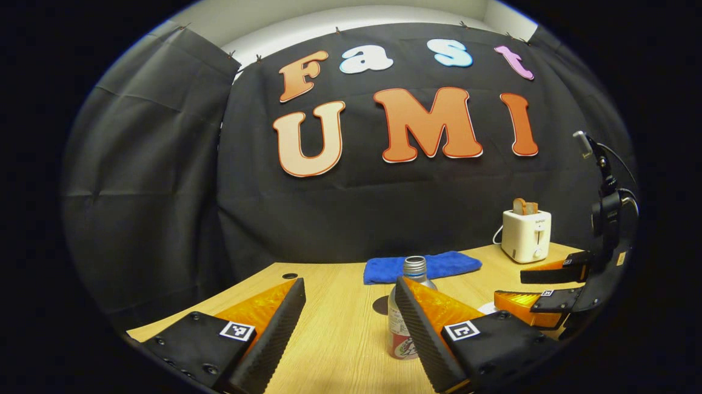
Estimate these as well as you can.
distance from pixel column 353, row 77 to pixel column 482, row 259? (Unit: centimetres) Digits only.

83.4

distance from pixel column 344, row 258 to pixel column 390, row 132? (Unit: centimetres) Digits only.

48.3

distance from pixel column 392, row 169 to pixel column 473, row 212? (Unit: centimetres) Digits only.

31.2

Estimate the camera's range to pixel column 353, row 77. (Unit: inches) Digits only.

23.7

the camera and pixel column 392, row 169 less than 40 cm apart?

No

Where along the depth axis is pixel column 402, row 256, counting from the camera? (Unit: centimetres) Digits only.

58.3

